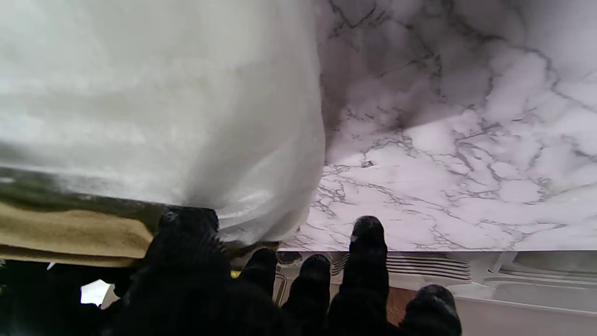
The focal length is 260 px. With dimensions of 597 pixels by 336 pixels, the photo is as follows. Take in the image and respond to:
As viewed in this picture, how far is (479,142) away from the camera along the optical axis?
0.604 ft

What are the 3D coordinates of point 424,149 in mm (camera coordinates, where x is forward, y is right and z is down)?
(201, 104, -23)

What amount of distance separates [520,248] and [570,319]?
0.11 metres

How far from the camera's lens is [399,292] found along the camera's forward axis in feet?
1.49

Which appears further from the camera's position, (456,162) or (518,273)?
(518,273)

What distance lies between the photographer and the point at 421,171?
0.749 feet

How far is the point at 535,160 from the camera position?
0.19 meters

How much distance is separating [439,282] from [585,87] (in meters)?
0.38

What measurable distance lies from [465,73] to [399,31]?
4.7cm

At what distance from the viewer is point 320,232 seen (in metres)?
0.44

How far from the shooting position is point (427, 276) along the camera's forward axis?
44.2cm

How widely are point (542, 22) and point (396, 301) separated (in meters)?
0.45

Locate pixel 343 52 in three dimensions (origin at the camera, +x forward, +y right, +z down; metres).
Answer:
(0.142, 0.028, -0.070)

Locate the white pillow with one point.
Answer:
(154, 97)

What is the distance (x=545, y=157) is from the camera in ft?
0.61

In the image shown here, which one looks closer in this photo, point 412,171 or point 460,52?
point 460,52

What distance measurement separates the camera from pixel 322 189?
294 millimetres

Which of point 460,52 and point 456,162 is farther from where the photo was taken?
point 456,162
